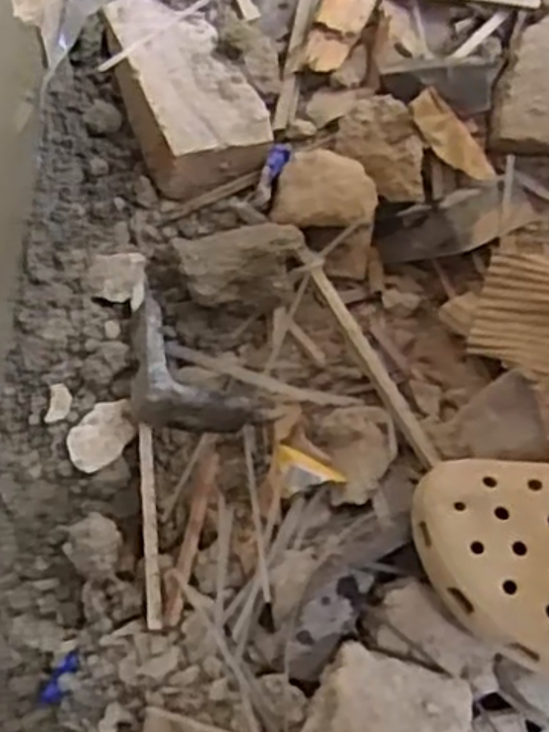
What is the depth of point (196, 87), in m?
0.621
